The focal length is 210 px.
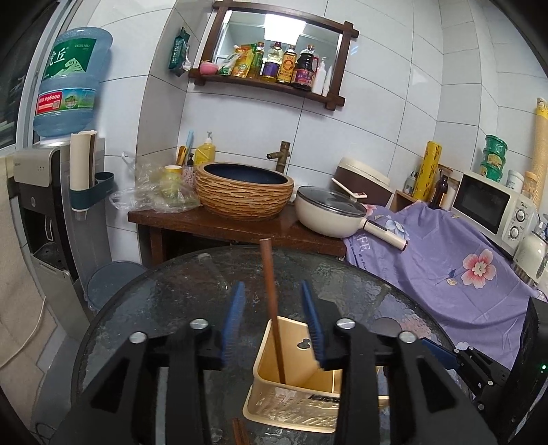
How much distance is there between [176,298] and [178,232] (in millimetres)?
497

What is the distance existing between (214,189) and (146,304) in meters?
0.434

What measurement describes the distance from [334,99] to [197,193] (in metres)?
0.780

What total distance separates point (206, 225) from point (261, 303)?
1.141 feet

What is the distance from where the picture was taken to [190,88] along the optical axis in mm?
828

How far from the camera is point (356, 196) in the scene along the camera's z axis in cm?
76.9

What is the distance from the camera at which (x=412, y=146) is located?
102.1 centimetres

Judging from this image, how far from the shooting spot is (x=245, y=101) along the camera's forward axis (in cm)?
89.0

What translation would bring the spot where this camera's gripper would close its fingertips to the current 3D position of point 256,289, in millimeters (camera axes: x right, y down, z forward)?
(-36, 95, 314)

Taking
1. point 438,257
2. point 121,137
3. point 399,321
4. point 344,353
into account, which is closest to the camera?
point 344,353

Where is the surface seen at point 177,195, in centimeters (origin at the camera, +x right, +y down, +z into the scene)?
(-33.8, -12.3, 68.2)

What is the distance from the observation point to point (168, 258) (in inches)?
29.98

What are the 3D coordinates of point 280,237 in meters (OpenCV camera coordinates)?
(0.024, 0.023, 0.685)

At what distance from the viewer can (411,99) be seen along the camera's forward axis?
882mm

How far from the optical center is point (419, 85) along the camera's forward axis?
0.835m

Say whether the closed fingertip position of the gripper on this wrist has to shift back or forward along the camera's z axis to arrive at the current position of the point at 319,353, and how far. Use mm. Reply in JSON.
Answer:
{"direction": "back", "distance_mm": 60}

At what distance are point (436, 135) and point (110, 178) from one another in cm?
173.0

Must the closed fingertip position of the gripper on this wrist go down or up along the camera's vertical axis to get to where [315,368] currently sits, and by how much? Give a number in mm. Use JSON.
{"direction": "down", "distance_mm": 124}

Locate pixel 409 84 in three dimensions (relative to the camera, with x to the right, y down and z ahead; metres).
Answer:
(0.828, -0.886, 0.838)

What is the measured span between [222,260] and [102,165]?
2.010ft

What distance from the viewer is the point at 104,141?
1.766ft

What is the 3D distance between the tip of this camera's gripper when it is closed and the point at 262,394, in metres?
0.103

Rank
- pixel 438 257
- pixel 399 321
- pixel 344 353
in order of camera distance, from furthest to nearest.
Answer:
pixel 438 257 → pixel 399 321 → pixel 344 353

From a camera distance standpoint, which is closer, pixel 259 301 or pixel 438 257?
pixel 259 301

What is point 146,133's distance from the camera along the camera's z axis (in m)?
0.611

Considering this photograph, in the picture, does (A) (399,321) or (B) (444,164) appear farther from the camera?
(B) (444,164)

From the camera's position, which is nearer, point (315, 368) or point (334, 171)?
point (315, 368)
